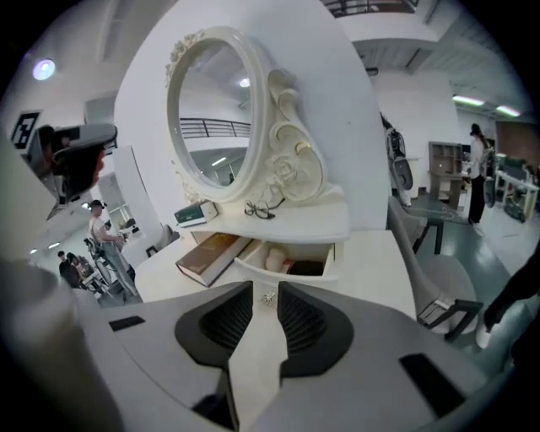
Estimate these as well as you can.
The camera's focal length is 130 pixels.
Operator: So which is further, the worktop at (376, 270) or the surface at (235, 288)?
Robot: worktop at (376, 270)
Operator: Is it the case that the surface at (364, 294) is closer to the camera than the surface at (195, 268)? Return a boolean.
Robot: true
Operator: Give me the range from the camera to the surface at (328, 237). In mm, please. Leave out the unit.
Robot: 180
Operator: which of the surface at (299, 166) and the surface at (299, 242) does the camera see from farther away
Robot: surface at (299, 166)
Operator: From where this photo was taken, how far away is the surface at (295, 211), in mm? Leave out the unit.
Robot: 310
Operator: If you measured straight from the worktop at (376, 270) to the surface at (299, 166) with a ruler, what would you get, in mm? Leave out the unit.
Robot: 274
